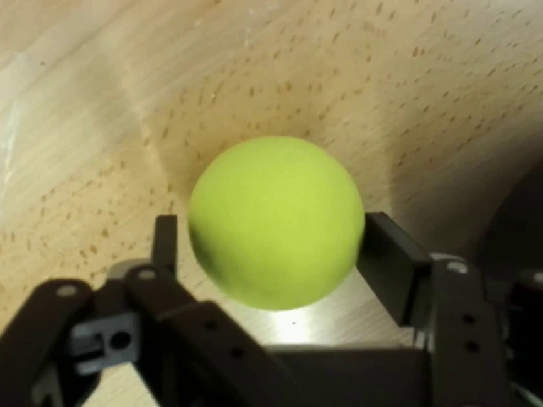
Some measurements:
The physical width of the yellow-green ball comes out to 57 millimeters.
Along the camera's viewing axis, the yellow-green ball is 135 millimeters out.
